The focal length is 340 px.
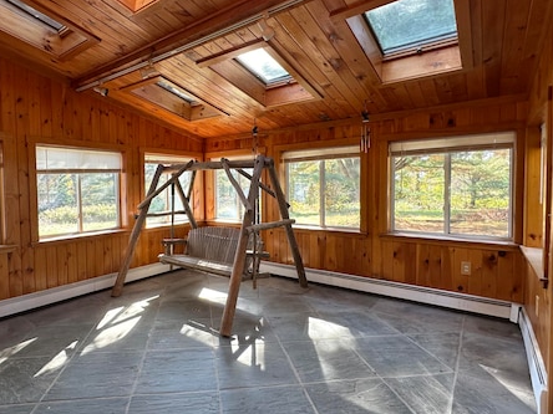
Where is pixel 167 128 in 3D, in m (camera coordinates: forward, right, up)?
(5.06, -1.74, 1.24)

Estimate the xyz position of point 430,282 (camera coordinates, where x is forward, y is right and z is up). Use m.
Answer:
(4.06, 1.66, -0.84)

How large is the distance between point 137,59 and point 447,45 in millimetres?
2789

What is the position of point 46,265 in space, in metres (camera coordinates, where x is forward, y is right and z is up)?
(3.61, -2.71, -0.69)

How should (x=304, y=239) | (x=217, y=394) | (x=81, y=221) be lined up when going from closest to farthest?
1. (x=217, y=394)
2. (x=81, y=221)
3. (x=304, y=239)

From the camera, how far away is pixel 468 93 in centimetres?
361

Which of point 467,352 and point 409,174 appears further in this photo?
point 409,174

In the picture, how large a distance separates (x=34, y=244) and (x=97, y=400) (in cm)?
227

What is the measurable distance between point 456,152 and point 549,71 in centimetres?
157

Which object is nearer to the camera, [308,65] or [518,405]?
[518,405]

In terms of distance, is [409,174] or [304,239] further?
[304,239]

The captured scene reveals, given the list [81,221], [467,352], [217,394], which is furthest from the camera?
[81,221]

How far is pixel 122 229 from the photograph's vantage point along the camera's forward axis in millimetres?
4513

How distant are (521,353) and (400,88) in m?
2.53

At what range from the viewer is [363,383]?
2476 millimetres

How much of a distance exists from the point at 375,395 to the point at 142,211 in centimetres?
323

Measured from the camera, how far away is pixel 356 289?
4511 mm

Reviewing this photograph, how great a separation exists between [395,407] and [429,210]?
2407mm

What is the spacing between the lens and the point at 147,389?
2221 millimetres

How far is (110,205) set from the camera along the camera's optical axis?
4.40 metres

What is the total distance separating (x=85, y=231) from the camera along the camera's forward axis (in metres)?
4.09

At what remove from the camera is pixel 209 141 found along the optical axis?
5.71 m

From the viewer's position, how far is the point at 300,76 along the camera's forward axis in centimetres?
331
